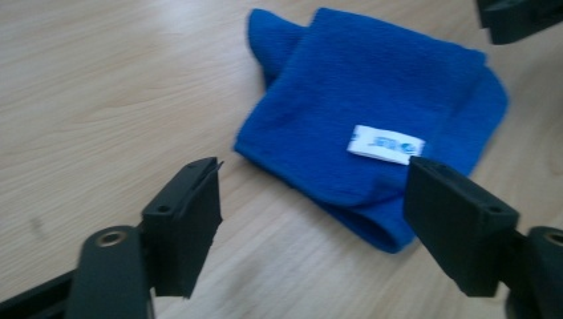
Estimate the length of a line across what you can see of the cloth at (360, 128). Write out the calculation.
True size ≈ 13.1 cm
Edge pixels: (263, 98), (474, 164)
Size in the image = √((474 − 263)² + (164 − 98)²) = 221 px
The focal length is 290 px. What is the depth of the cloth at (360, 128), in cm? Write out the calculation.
Depth = focal length × true size ÷ size in the image = 290 × 13.1 ÷ 221 = 17.2 cm
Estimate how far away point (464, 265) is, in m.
0.070
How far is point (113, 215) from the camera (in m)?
0.152
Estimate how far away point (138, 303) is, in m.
0.047
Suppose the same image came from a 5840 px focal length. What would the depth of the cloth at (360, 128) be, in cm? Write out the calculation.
Depth = focal length × true size ÷ size in the image = 5840 × 13.1 ÷ 221 = 346.2 cm
